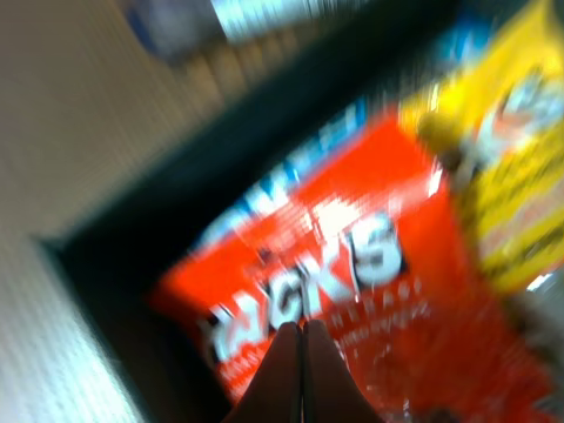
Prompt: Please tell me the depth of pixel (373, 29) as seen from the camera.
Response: approx. 131mm

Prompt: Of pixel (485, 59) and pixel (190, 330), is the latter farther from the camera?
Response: yes

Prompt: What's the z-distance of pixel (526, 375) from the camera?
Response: approx. 112mm

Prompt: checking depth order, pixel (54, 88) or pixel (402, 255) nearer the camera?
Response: pixel (402, 255)

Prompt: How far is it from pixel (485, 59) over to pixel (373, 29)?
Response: approx. 39mm

